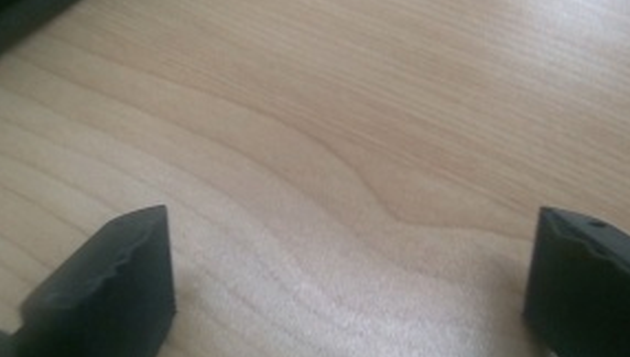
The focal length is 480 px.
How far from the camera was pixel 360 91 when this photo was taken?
135mm

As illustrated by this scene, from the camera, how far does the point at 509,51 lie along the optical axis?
14.3 cm

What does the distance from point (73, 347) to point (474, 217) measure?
0.294ft

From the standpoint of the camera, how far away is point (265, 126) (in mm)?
128

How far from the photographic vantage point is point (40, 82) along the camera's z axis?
0.445ft

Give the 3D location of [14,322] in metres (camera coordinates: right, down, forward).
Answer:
(-0.064, 0.031, 0.099)

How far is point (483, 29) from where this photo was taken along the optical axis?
5.82 inches

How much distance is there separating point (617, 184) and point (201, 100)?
0.110 m

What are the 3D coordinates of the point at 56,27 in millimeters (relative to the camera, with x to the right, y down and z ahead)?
(-79, -46, 147)

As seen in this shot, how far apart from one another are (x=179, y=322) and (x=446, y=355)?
0.187 feet

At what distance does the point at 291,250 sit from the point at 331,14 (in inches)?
3.12

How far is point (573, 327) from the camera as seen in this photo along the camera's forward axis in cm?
7.6

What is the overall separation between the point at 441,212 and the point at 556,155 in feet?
0.117

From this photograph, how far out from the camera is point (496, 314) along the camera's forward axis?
0.338ft

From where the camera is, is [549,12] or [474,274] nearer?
[474,274]

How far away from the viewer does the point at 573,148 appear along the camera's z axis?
4.95 inches

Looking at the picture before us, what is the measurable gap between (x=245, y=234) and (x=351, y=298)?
0.094 ft

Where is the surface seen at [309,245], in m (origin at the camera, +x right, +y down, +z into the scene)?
(-0.001, 0.016, 0.111)

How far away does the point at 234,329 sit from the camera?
0.100 meters
